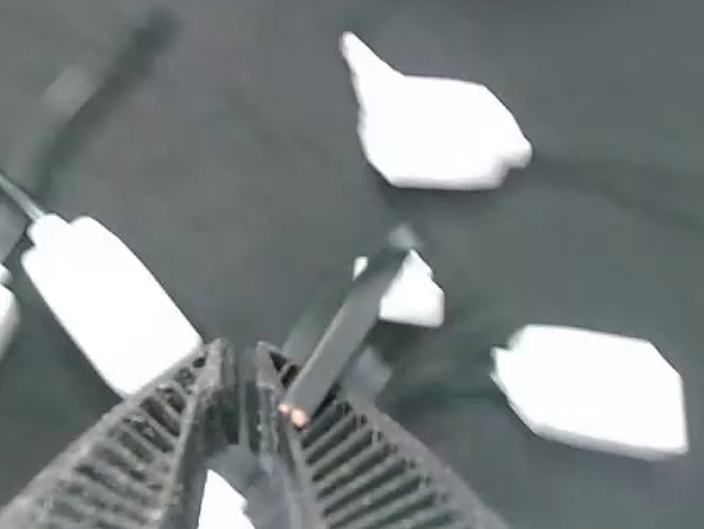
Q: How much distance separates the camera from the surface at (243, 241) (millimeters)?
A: approx. 259 mm
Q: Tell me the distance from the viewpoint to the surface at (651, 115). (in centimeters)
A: approx. 32.8 cm
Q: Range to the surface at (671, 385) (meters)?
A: approx. 0.254 m
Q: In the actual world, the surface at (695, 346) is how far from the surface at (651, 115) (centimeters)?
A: approx. 10.6 cm
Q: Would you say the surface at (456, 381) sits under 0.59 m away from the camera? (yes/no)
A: yes
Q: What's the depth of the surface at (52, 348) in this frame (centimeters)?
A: approx. 22.8 cm
